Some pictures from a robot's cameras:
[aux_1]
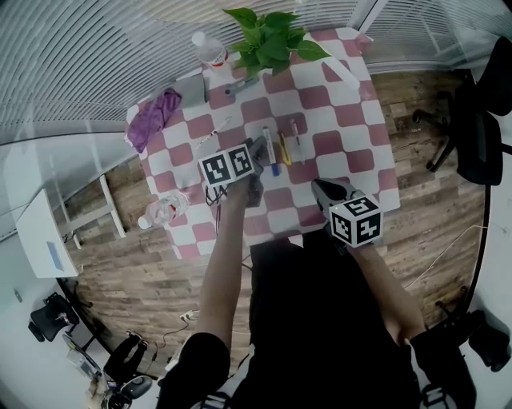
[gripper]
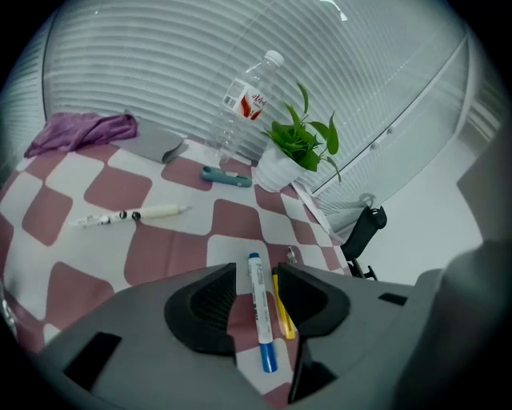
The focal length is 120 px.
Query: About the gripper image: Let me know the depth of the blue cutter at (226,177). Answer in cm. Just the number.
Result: 21.5
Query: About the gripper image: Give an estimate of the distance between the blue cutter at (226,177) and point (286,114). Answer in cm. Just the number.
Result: 24.8
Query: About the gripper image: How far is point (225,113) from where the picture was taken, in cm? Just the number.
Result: 17.4
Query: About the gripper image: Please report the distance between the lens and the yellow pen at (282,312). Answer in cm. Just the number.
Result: 12.7
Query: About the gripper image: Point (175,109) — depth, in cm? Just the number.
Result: 20.9
